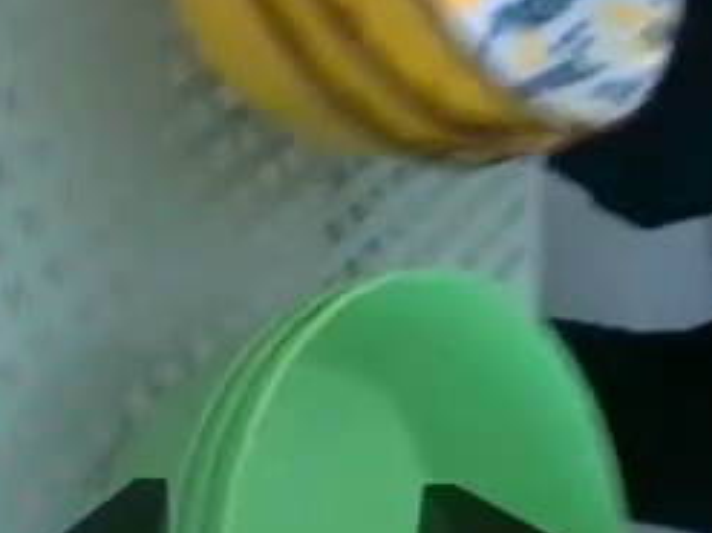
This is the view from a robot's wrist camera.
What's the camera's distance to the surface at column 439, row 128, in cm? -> 18.8
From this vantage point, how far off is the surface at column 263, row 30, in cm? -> 17.8
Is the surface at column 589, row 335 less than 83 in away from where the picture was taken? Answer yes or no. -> Yes
